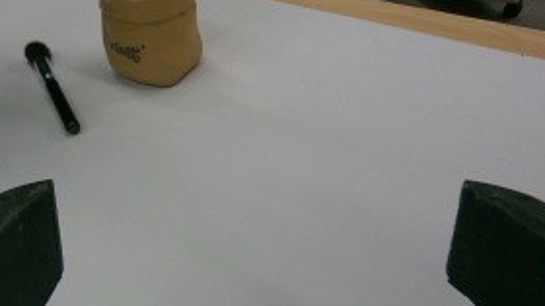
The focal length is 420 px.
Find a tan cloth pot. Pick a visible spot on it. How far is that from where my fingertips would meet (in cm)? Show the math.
Where the fingertips would meet: at (248, 193), depth: about 11.2 cm
Tan cloth pot: at (148, 16), depth: about 31.4 cm
Ahead = object depth - fingertip depth = 31.4 - 11.2 = 20.2 cm
Right of the fingertips: about -5.8 cm
Down from the fingertips: about -12.0 cm
Total distance = sqrt(ahead^2 + right^2 + down^2) = sqrt(20.2^2 + (-5.8)^2 + (-12.0)^2) = 24.2 cm
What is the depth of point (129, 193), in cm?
27.4
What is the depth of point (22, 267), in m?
0.075
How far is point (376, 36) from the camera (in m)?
0.389
